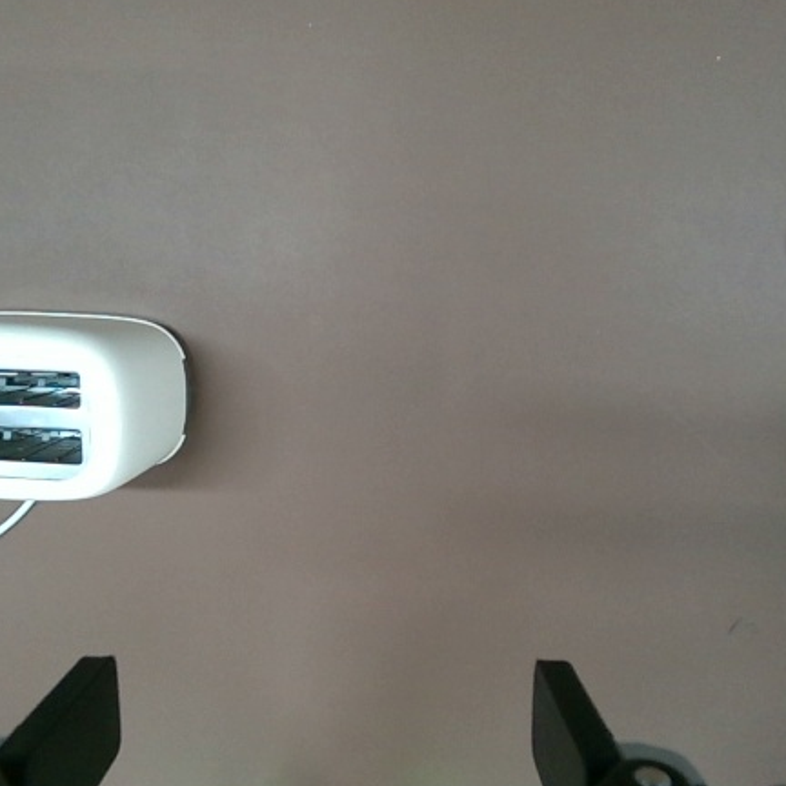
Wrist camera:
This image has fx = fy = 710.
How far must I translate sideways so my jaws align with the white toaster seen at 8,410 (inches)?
left by 10.2
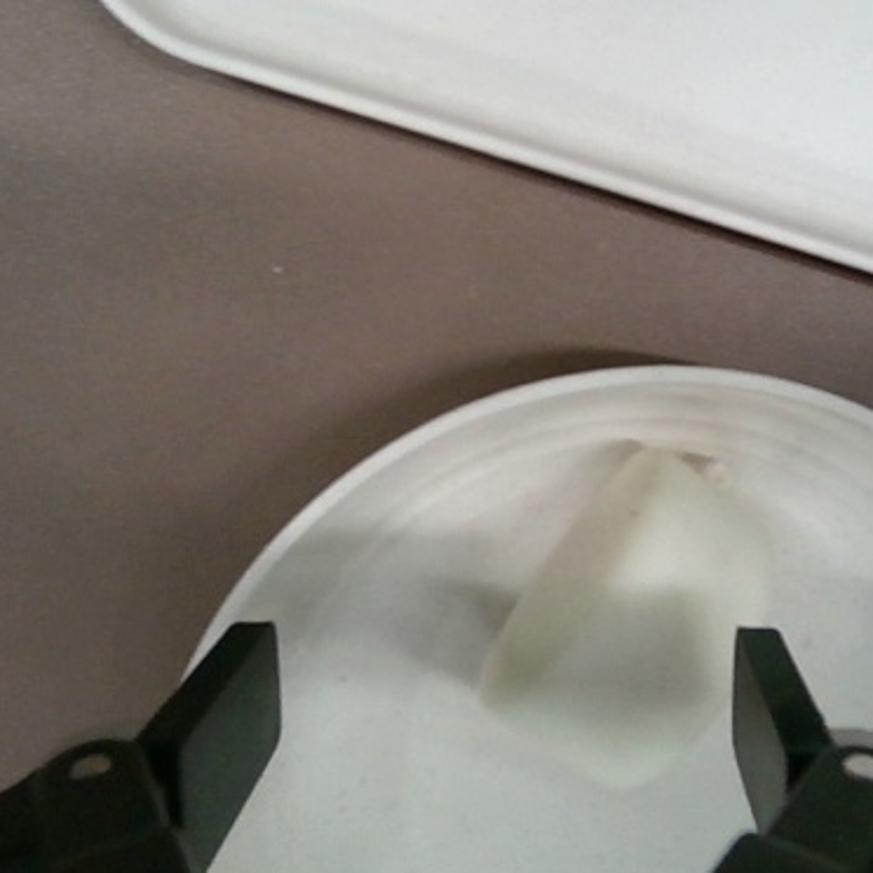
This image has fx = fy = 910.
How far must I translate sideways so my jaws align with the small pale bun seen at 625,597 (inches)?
right by 0.9
